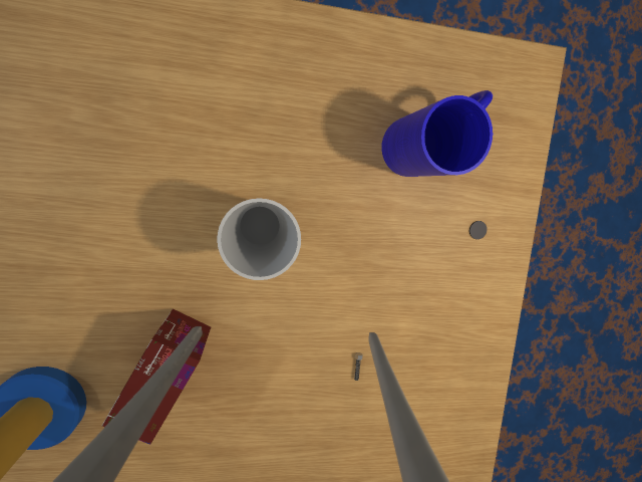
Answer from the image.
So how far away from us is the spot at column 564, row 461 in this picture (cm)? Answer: About 139.3 cm from the camera.
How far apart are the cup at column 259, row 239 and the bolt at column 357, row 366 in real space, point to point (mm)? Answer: Around 204 mm.
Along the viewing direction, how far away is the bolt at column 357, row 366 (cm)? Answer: It's 45.9 cm away.
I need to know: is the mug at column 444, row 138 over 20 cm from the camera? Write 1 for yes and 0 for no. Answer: 1
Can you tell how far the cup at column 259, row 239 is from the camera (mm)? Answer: It's roughly 416 mm from the lens.
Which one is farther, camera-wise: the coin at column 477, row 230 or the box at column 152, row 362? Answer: Farther: the coin
